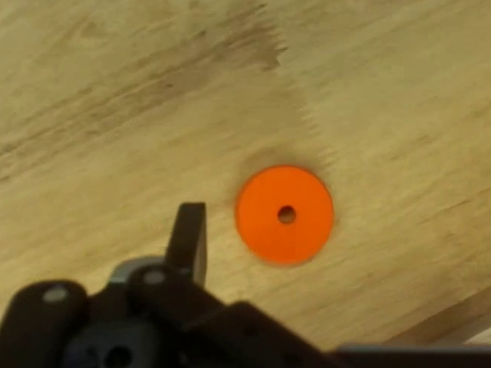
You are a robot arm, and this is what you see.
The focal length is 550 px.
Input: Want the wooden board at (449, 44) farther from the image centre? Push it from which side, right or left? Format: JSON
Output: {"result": "left"}
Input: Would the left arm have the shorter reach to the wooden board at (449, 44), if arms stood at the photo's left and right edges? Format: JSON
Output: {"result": "no"}
